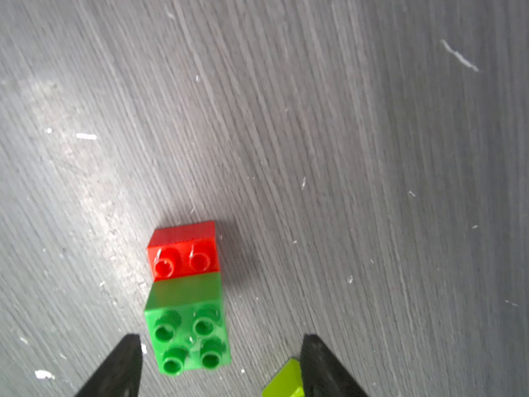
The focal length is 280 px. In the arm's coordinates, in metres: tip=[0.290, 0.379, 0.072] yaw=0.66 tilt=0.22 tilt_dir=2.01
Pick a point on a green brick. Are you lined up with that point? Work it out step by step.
Green brick: at (186, 318)
Going straight down, the gripper lands at: (229, 311)
Gap right in the image ≈ -0.018 m
Gap up in the image ≈ -0.002 m
Image right, in the arm's axes = (cos(yaw), sin(yaw)) = (cos(0.66), sin(0.66)) = (0.790, 0.613)
Image up, in the arm's axes = (-sin(yaw), cos(yaw)) = (-0.613, 0.790)
Move = gap right × image right + gap up × image up = -0.018 × (0.790, 0.613) + (-0.002) × (-0.613, 0.790) = (-0.013, -0.013) m
Goal = tip + move = (0.290, 0.379) + (-0.013, -0.013) = (0.277, 0.366) m
Distance to move = √((-0.013)² + (-0.013)²) = 0.018 m
Lined up (within 0.02 m)? 0.018 < 0.02, so yes
